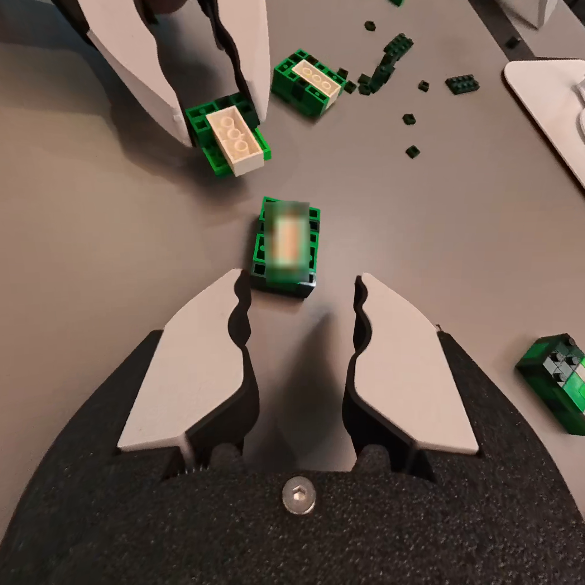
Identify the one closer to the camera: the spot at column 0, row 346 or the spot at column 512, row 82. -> That would be the spot at column 0, row 346.
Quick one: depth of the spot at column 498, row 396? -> Roughly 2.7 inches from the viewpoint.
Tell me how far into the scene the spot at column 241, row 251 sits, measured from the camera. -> Looks like 6.3 inches.
